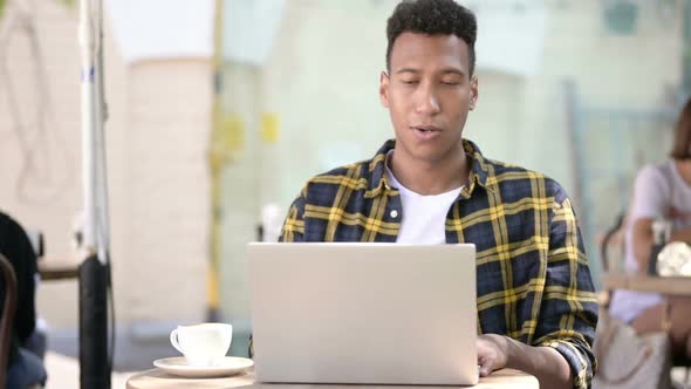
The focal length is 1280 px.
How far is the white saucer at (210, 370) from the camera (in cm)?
211.4
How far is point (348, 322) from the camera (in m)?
1.890
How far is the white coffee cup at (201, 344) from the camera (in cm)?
216.4
